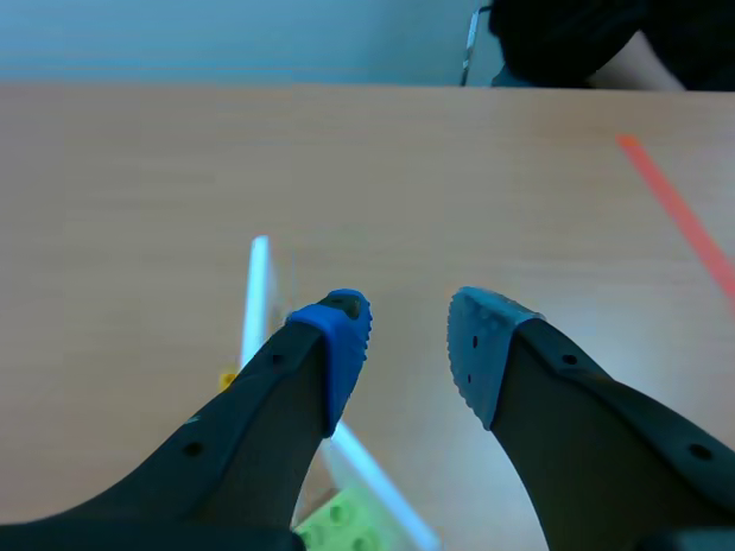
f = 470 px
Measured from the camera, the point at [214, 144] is 42.1 cm away.
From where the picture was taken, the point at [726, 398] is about 25.8 cm away.
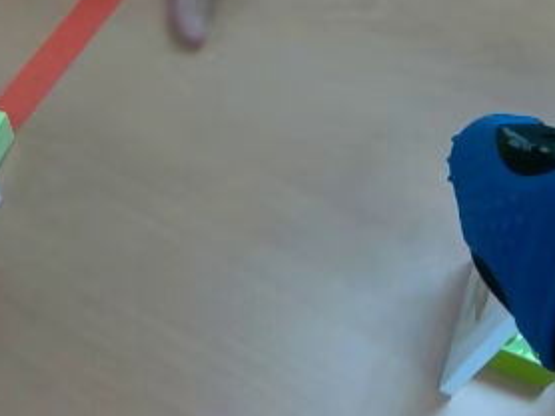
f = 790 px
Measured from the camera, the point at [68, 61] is 38.3 cm away.
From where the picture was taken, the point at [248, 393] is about 31.5 cm away.
